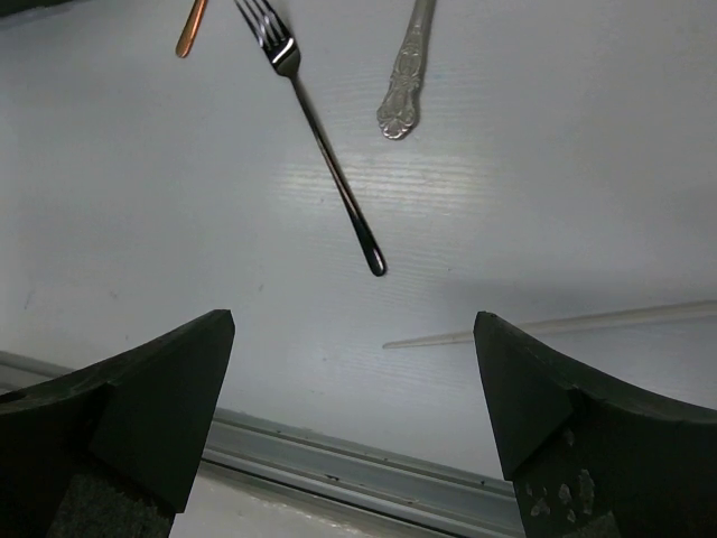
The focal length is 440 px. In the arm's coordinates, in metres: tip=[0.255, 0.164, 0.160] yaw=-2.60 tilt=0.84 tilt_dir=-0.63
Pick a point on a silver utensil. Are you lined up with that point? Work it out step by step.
Silver utensil: at (275, 38)
Going straight down, the gripper lands at: (452, 273)
Error right in the image ~ -0.123 m
Error up in the image ~ 0.158 m
Image right, in the arm's axes = (cos(yaw), sin(yaw)) = (cos(-2.60), sin(-2.60)) = (-0.857, -0.516)
Image up, in the arm's axes = (-sin(yaw), cos(yaw)) = (0.516, -0.857)
Move = error right * image right + error up * image up = -0.123 * (-0.857, -0.516) + 0.158 * (0.516, -0.857) = (0.187, -0.072) m
Target = tip + move = (0.255, 0.164) + (0.187, -0.072) = (0.442, 0.092) m
Length of the move = sqrt(0.187**2 + (-0.072)**2) = 0.200 m
Lined up (within 0.02 m)? 0.200 >= 0.02, so no
